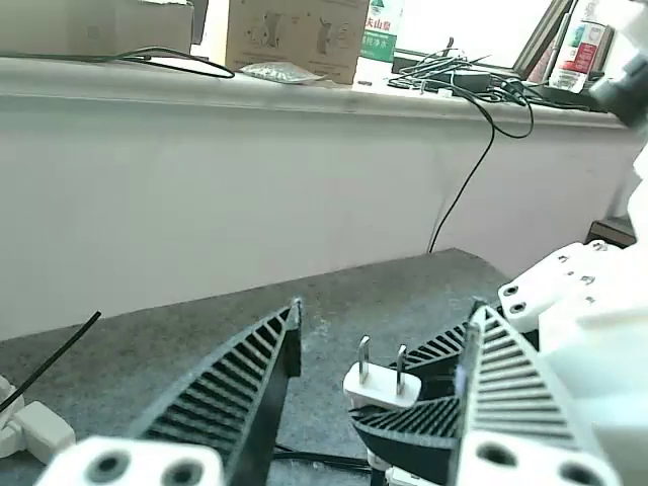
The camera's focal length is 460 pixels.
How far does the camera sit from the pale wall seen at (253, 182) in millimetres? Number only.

757

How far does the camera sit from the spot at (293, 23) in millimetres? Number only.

819

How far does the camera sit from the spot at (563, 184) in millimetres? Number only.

1266

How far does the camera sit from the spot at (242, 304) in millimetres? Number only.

747

